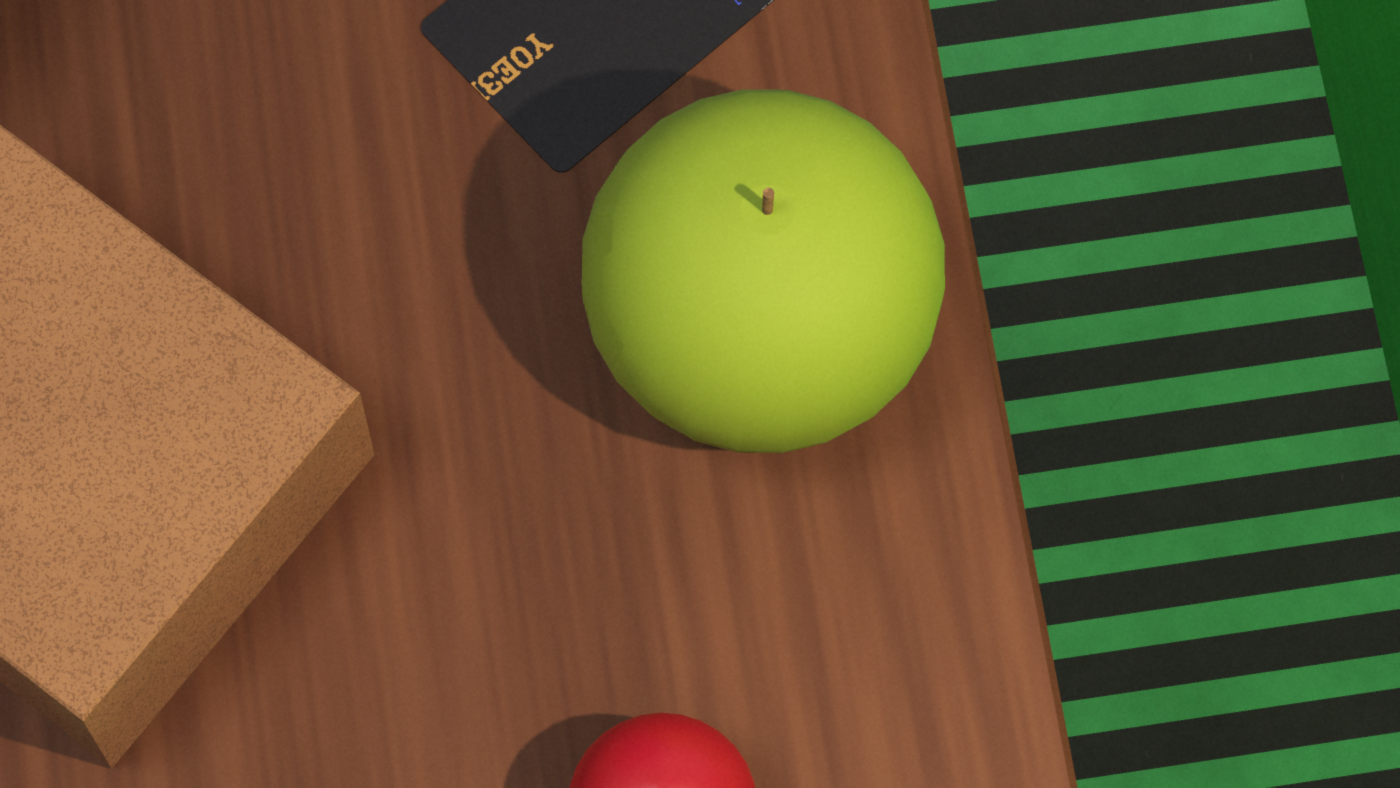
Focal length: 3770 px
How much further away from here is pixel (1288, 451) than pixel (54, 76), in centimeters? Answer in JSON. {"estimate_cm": 75.9}
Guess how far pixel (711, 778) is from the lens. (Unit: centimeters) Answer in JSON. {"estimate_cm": 83.3}
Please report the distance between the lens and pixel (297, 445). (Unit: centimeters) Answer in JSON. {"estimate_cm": 84.9}
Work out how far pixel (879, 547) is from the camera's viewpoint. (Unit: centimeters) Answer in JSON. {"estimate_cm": 89.3}
